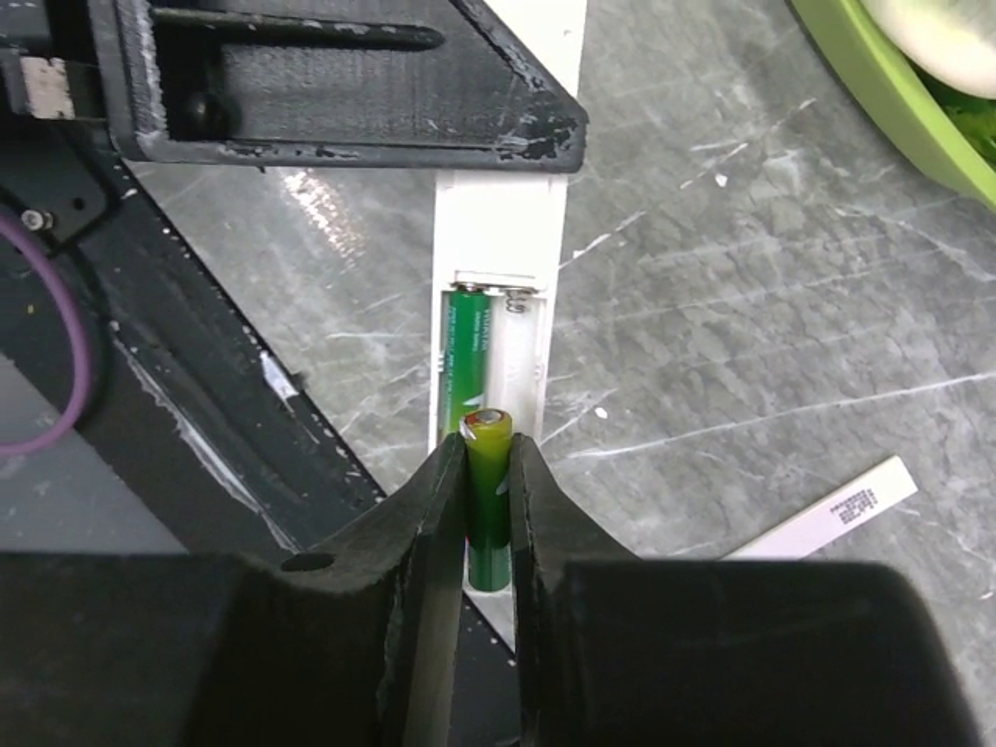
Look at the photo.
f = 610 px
Is the thin white strip at (x=887, y=486) leftward or rightward of the gripper?
(1) right
(2) left
Answer: 1
How far are the tips of the gripper jaws from the green battery at (x=486, y=428)?
Answer: 1.6 cm.
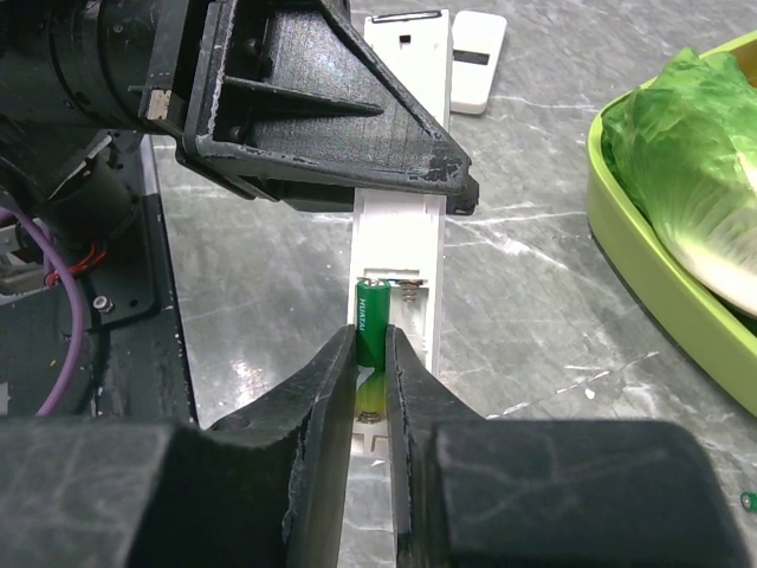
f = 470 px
Is the white remote control at (x=477, y=32) leftward or rightward of the gripper?
(1) right
(2) left
Answer: 1
How far are the tips of the gripper jaws from the green bowl at (x=705, y=328)?
(1) 14.6 cm
(2) 23.2 cm
Answer: 2
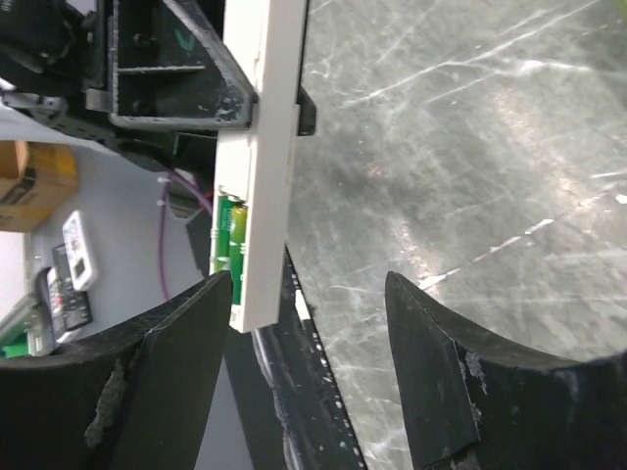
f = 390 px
Is the green battery at (x=238, y=212) leftward or rightward of the gripper?
(1) left
(2) right
Answer: 1
